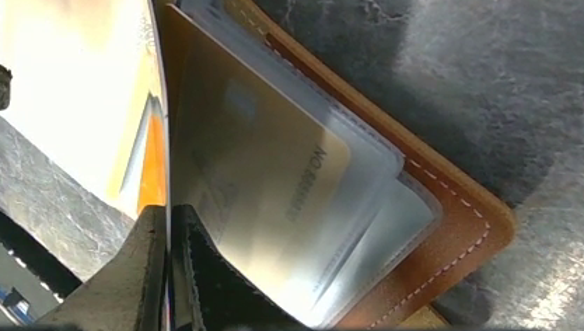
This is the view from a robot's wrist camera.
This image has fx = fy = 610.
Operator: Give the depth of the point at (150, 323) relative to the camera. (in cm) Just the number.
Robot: 7.7
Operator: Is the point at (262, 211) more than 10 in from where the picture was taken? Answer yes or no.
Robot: no
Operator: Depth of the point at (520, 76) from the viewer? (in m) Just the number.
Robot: 0.106
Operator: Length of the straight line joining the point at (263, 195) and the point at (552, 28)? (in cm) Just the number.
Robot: 6.7
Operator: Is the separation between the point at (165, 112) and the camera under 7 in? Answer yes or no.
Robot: yes
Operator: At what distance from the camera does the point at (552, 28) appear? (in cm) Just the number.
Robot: 10.0
